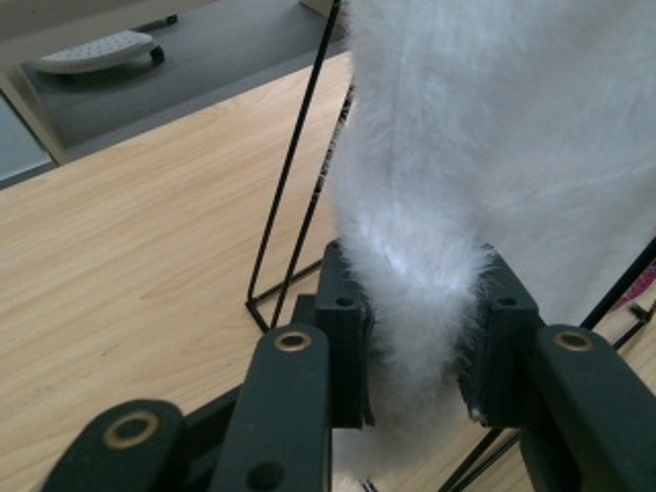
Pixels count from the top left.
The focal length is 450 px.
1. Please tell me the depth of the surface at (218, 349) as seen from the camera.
The camera is 274 mm from the surface at (218, 349).
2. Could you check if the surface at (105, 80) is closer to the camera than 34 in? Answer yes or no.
No.
